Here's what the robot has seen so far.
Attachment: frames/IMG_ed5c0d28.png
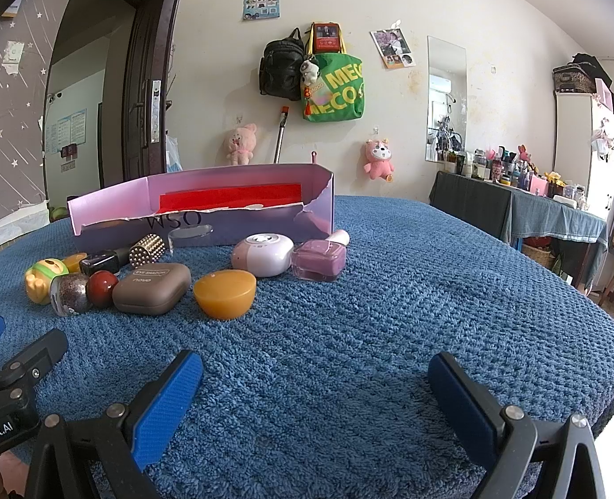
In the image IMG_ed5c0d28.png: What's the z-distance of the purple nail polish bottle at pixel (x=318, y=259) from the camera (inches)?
7.6
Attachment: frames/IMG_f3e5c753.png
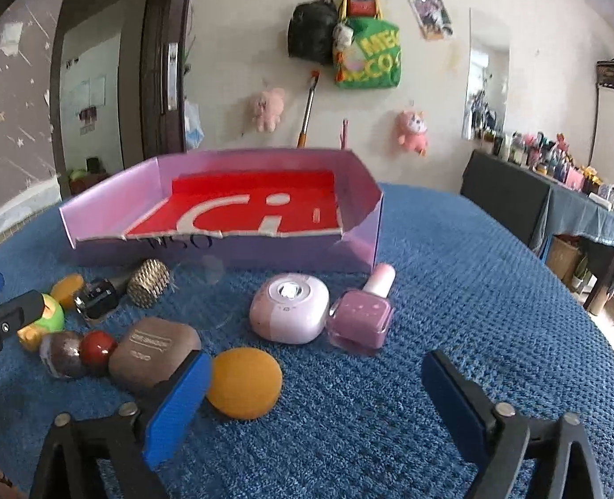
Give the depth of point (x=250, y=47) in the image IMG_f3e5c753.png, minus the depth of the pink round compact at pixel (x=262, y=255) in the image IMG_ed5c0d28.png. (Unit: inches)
36.9
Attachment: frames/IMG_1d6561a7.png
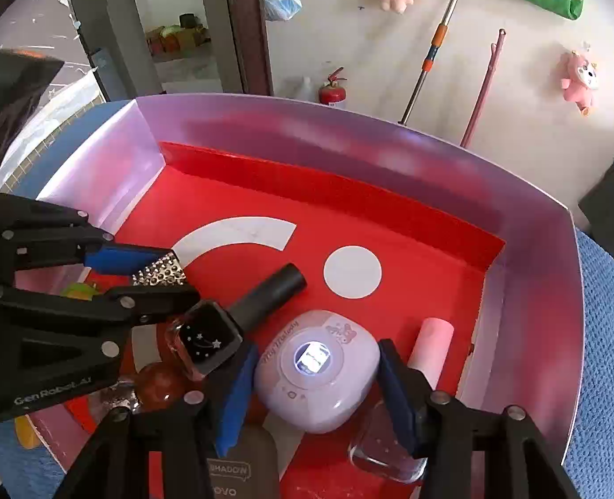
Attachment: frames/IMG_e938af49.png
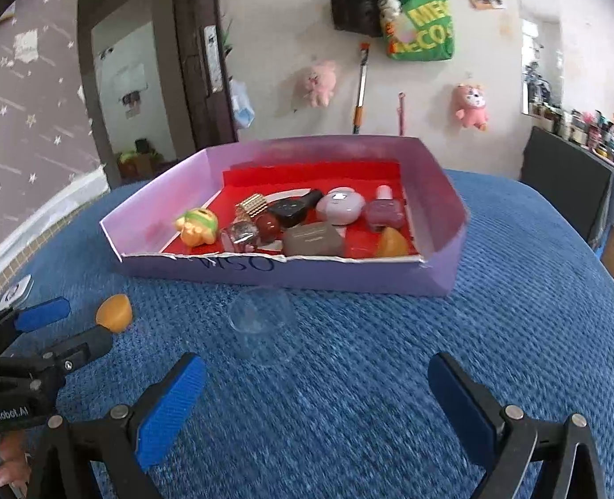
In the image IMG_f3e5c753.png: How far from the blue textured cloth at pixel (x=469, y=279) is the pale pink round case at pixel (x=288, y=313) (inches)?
6.7
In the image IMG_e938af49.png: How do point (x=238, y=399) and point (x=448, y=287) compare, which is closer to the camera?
point (x=238, y=399)
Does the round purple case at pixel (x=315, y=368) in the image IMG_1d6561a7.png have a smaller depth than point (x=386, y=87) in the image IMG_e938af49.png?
Yes.
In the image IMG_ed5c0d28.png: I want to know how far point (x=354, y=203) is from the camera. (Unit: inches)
18.8
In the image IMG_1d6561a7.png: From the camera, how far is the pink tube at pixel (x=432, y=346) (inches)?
4.3
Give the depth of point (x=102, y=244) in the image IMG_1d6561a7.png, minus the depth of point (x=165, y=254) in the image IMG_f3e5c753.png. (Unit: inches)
-3.6
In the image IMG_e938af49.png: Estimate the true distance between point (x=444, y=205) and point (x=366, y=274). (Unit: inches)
3.6
